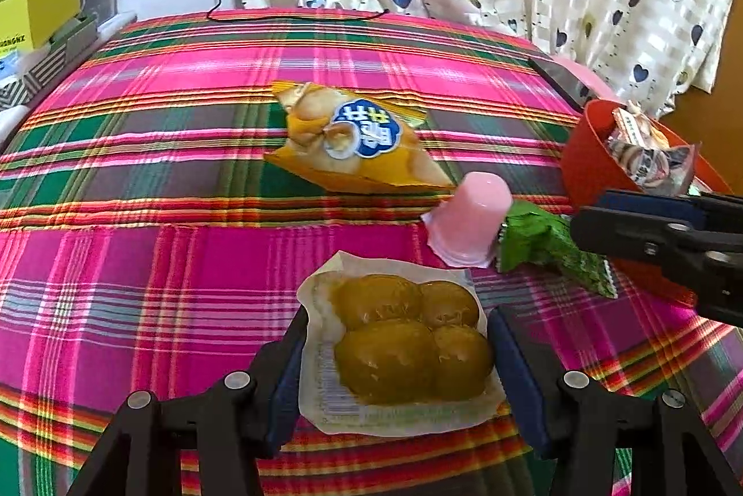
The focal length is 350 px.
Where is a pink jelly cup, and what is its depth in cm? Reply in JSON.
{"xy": [463, 228], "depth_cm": 17.6}
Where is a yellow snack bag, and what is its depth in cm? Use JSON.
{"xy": [349, 142], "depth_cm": 17.8}
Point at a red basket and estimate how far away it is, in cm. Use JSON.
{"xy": [591, 171], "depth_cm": 22.5}
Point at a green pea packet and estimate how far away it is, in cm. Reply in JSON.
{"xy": [533, 236], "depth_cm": 17.5}
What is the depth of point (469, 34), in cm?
54.0
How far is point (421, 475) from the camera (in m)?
0.113
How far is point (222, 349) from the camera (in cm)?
13.1
